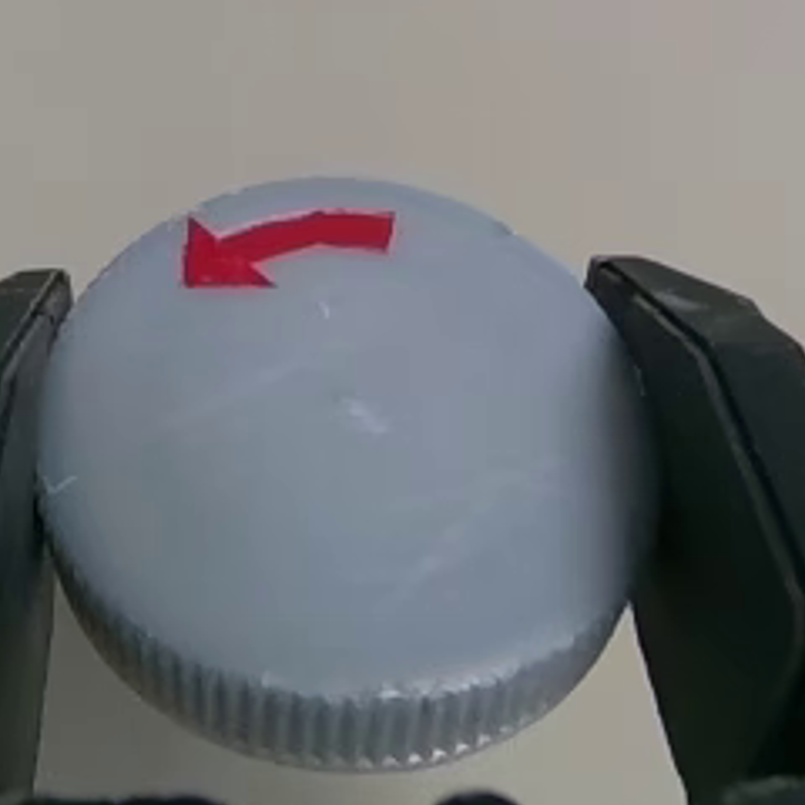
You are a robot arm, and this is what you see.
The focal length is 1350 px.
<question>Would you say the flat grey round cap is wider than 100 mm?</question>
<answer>no</answer>
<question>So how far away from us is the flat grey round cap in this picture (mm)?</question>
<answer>around 103 mm</answer>
